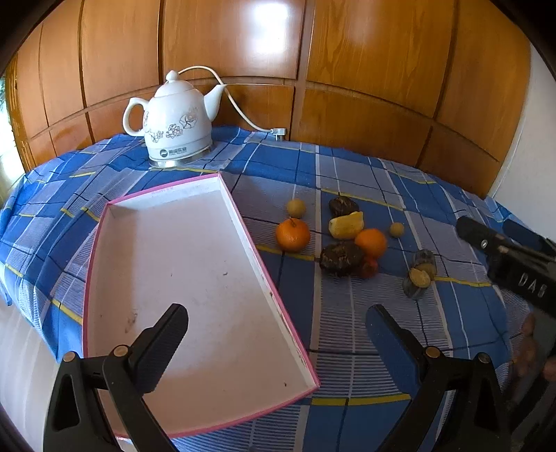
Is the pink-rimmed box at [195, 264] farther from the camera than the spot at [155, 303], or is it the other way around?
Answer: the pink-rimmed box at [195, 264]
What's the extra depth of the spot at [268, 79] beyond the spot at [311, 263]?
Answer: 0.172 m
Where along the depth axis is the spot at [147, 131], counting from the camera?
Answer: 0.327 m
Now find how far the pink-rimmed box at [195, 264] is from the spot at [377, 234].
Answer: 0.217 m
Looking at this photo, what's the depth of the spot at [373, 259]?
Answer: 0.229 m
depth of the spot at [377, 234]
Answer: 0.240 m
How far does the spot at [332, 276] lie from the point of view of this shot?
Answer: 0.234 m
